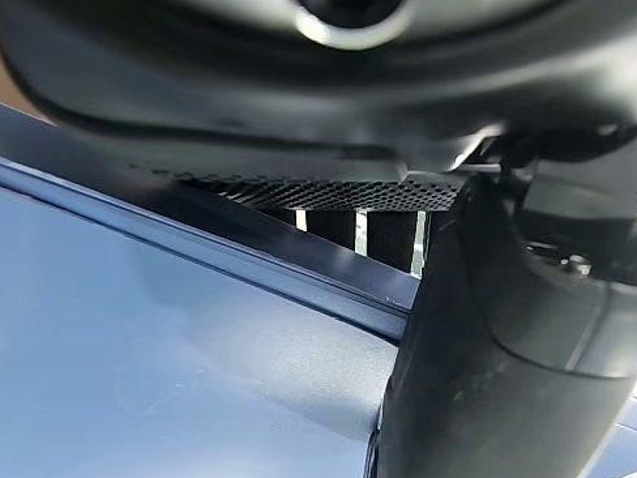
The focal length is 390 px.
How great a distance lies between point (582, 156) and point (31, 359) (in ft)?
0.432

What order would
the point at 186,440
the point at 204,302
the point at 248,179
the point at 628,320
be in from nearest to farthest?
the point at 628,320 → the point at 248,179 → the point at 204,302 → the point at 186,440

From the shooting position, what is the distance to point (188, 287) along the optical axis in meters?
0.098

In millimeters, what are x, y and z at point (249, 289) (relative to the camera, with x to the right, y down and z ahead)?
(-16, 12, 96)

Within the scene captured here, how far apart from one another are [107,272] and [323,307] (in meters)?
0.049

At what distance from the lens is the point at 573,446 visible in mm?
59

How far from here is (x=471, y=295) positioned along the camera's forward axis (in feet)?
0.196

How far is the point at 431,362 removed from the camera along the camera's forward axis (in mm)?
69

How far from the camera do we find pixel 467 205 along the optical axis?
0.061 meters

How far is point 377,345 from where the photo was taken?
0.103 metres

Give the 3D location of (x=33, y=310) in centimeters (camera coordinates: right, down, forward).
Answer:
(-6.7, 1.7, 10.3)

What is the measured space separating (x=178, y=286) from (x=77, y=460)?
8.0 centimetres

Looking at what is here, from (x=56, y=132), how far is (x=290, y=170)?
5.7 cm

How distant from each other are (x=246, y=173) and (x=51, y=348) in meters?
0.081

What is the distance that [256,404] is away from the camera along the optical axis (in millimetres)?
119

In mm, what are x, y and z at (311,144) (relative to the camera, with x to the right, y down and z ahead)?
(-1, -14, 59)

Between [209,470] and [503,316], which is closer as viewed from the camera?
[503,316]

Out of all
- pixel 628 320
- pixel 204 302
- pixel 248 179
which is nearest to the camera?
pixel 628 320

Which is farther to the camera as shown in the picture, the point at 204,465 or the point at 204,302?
the point at 204,465

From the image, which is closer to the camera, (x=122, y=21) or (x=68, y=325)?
(x=122, y=21)

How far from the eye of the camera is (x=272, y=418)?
0.122m

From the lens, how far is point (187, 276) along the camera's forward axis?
9.6cm
